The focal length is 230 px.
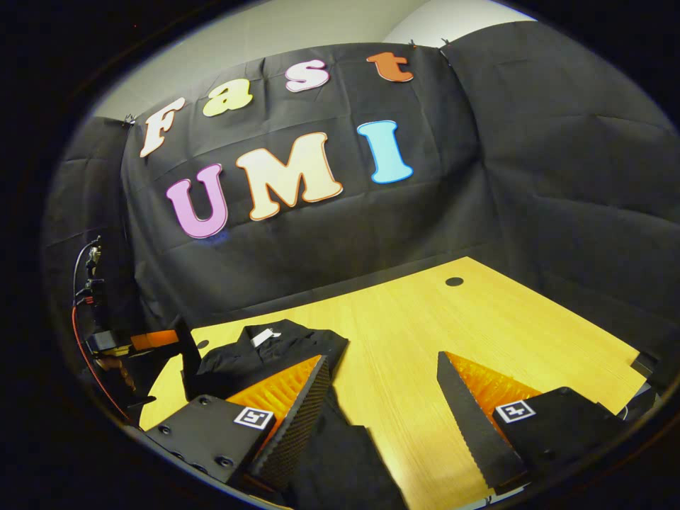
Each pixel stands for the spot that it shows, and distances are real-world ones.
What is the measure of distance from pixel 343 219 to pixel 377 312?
1.397 ft

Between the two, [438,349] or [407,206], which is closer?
[438,349]

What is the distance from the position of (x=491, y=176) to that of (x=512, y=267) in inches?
19.30

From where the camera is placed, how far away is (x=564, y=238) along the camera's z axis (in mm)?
534

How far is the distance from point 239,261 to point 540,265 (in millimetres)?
1211

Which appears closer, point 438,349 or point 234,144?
point 438,349

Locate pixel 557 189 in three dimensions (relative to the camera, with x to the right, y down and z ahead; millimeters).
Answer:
(713, -288, 504)

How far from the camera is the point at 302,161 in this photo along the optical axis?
78.0 cm

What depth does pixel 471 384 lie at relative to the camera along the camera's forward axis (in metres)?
0.083

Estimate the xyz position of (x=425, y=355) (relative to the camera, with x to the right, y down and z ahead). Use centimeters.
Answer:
(15.1, 20.6, 36.4)

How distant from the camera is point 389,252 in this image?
0.904 meters

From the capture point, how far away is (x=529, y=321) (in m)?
0.339

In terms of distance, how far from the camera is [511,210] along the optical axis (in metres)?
0.773

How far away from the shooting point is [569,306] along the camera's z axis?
0.553 metres

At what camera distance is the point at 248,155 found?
0.754m

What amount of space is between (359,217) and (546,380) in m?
0.791

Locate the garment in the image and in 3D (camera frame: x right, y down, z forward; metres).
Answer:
(259, 350), at (-0.212, 0.263, 0.520)

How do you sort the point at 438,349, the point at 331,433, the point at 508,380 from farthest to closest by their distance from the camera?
1. the point at 438,349
2. the point at 331,433
3. the point at 508,380
